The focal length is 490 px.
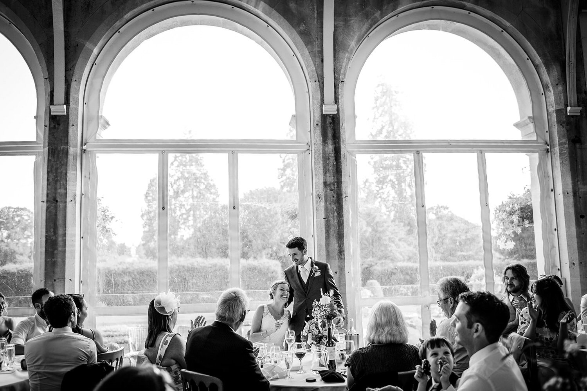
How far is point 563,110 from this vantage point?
7340mm

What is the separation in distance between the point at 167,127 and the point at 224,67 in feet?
4.04

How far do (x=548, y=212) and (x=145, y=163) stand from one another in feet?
19.6

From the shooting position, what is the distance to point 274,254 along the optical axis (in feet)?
22.8

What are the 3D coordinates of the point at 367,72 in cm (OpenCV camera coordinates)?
(112, -186, 748)

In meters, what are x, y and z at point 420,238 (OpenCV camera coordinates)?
(1.83, 0.62, 7.12)

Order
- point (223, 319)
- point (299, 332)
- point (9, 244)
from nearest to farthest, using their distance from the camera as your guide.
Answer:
point (223, 319), point (299, 332), point (9, 244)

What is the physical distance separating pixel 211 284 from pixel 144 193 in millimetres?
1572

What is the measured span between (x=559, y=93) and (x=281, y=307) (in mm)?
5426

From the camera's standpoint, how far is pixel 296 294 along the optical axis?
5.50m

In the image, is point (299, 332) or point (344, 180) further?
point (344, 180)

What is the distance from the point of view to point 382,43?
7559 millimetres

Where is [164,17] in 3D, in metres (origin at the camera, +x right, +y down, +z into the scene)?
(-1.86, -2.56, 7.12)

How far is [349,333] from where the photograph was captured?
454 centimetres

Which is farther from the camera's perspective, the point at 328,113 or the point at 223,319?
the point at 328,113

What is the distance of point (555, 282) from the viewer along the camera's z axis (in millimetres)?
3832

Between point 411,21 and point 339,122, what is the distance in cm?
207

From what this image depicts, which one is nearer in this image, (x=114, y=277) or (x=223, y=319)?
(x=223, y=319)

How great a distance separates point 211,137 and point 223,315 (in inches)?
170

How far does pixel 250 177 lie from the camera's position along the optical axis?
23.2ft

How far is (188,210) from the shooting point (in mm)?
6895

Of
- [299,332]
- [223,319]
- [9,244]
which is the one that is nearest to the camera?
[223,319]

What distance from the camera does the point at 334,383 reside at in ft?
11.2
